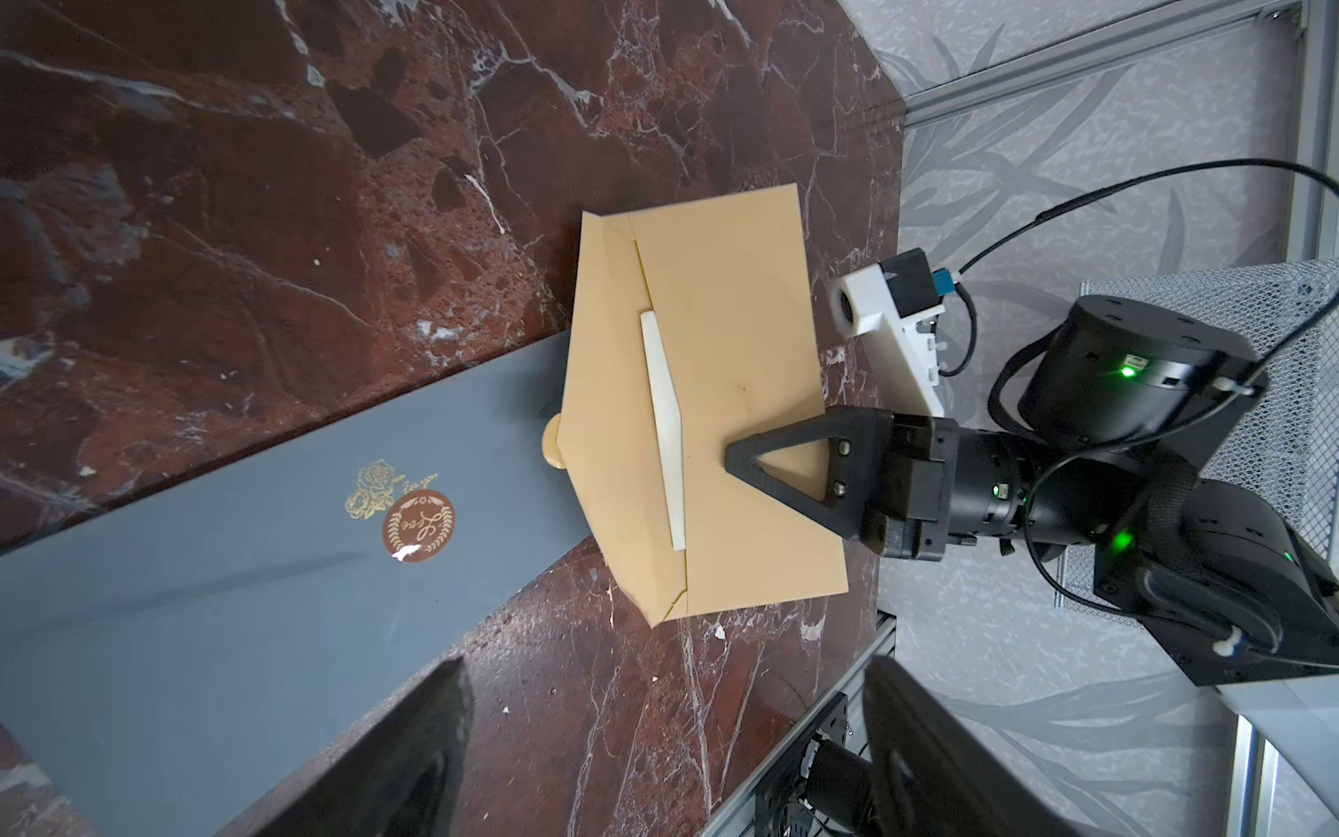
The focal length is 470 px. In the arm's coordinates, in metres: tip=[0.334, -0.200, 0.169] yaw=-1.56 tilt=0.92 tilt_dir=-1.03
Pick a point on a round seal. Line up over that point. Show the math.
Round seal: pixel (415, 530)
Going straight down, the gripper lands at: (391, 532)
Error right in the picture ≈ 0.009 m
Error up in the picture ≈ -0.001 m
Picture right, in the arm's axes = (cos(yaw), sin(yaw)) = (cos(-1.56), sin(-1.56)) = (0.011, -1.000)
Picture up, in the arm's axes = (-sin(yaw), cos(yaw)) = (1.000, 0.011)
Move = error right × picture right + error up × picture up = 0.009 × (0.011, -1.000) + (-0.001) × (1.000, 0.011) = (-0.001, -0.009) m
Goal = tip + move = (0.334, -0.200) + (-0.001, -0.009) = (0.333, -0.209) m
Length of the move = √((-0.001)² + (-0.009)²) = 0.009 m
Lined up before moving (within 0.02 m)? 0.009 < 0.02, so yes
